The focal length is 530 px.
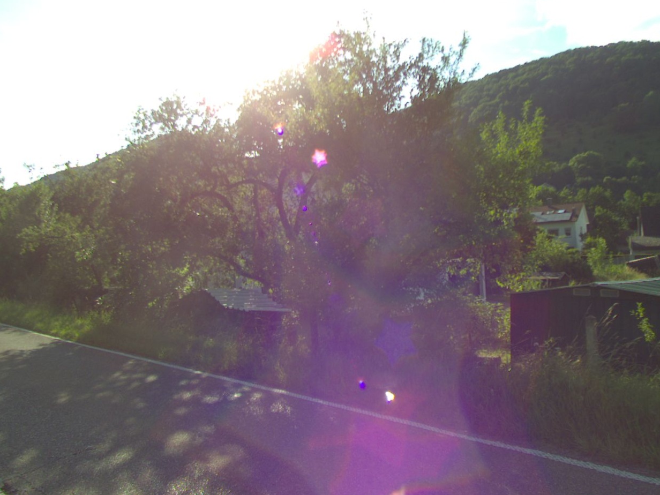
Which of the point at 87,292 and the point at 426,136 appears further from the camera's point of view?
the point at 87,292

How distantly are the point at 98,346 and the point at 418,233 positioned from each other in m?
6.08

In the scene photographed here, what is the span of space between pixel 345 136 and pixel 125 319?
783 centimetres

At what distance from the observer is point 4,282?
2019cm

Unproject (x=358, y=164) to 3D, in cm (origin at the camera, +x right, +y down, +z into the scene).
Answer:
(44, -126, 839)

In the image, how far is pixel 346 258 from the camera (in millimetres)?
8070

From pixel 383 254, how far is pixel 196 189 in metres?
10.4

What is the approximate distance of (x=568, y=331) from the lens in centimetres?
751

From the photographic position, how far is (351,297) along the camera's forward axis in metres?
8.25

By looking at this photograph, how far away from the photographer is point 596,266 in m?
49.1

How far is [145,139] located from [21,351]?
6.00 meters

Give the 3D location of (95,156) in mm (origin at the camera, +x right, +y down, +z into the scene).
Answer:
(-6524, -2469, 14713)

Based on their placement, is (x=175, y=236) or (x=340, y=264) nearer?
(x=340, y=264)

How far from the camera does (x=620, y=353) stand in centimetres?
685

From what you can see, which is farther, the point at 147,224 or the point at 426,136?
the point at 147,224

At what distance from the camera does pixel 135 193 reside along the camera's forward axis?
12.4 meters

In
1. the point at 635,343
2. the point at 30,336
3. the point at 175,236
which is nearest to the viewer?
the point at 635,343

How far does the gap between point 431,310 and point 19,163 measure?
2626 centimetres

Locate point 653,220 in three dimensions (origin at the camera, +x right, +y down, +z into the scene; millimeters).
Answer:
(48146, -3837, 80678)

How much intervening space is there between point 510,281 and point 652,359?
2167 millimetres

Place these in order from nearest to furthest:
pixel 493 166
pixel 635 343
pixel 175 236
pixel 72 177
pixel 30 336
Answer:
1. pixel 635 343
2. pixel 493 166
3. pixel 30 336
4. pixel 175 236
5. pixel 72 177

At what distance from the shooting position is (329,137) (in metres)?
7.21

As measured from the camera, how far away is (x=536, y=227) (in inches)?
287
